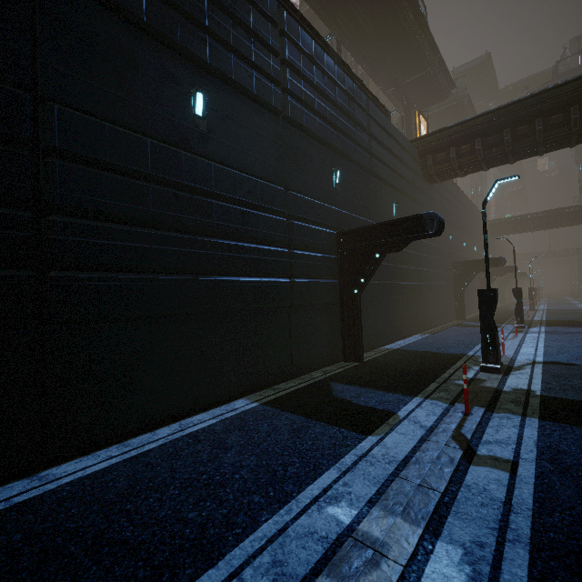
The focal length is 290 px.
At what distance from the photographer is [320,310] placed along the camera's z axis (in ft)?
34.3

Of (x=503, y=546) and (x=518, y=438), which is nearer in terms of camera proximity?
(x=503, y=546)

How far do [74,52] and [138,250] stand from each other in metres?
3.65

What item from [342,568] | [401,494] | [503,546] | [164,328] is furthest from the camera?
[164,328]

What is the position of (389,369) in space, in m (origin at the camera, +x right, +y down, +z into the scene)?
(3.24, 2.58, 9.56)

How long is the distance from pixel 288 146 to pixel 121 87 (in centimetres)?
508

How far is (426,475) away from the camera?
12.9 feet

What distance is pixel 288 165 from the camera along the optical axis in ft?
31.3

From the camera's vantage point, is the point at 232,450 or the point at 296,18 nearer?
the point at 232,450

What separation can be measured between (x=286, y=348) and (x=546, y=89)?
58.3 feet

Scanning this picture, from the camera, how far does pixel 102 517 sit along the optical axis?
11.3 ft

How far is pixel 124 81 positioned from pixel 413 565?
342 inches

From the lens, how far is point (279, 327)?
348 inches

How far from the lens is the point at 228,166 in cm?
780

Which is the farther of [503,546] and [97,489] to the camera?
[97,489]

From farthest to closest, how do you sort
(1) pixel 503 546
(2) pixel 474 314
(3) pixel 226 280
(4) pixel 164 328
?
(2) pixel 474 314, (3) pixel 226 280, (4) pixel 164 328, (1) pixel 503 546

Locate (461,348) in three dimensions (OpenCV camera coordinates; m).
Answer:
(7.30, 2.47, 12.46)

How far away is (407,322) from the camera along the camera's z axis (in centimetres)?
1683

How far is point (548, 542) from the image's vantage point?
9.30ft

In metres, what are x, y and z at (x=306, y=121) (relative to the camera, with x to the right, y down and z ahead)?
(0.52, -5.85, 10.03)

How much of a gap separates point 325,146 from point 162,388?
10.0 meters

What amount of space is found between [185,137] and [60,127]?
2526mm

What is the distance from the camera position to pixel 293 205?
9.29 metres
